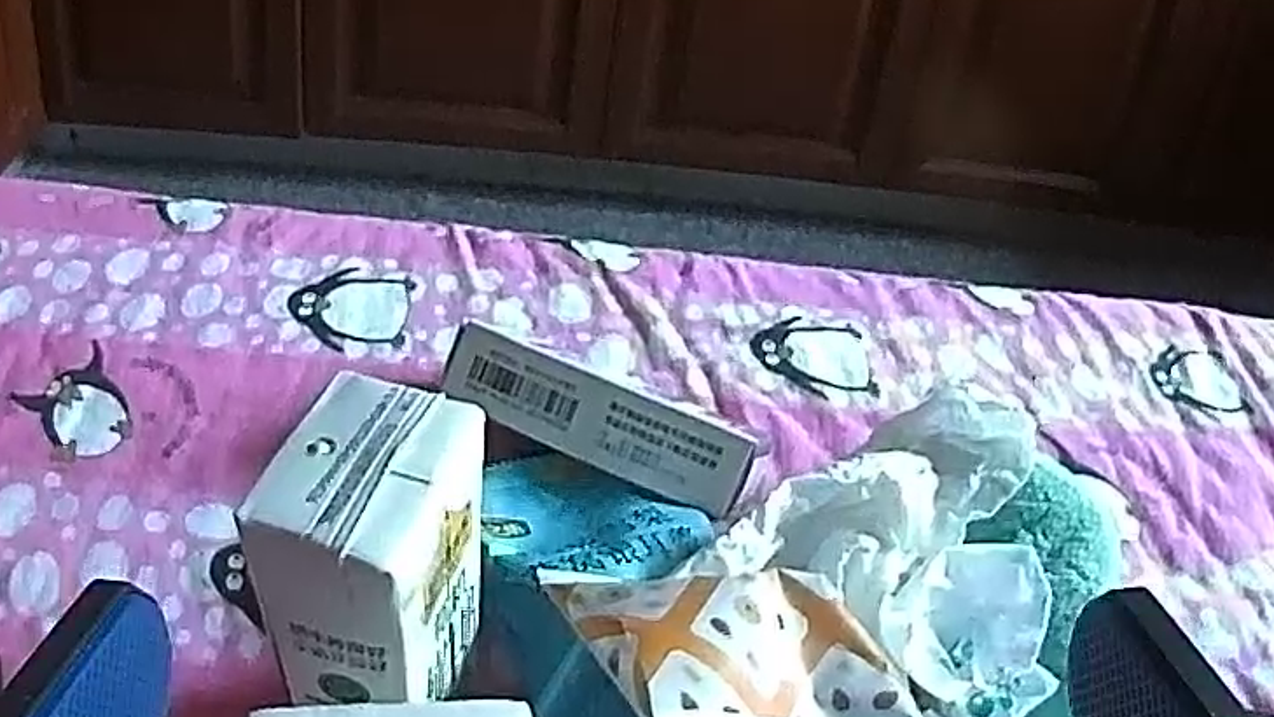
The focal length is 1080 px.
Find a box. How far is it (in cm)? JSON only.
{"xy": [678, 453], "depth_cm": 32.8}
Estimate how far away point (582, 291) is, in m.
0.45
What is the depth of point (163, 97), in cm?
132.6
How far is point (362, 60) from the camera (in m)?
1.32
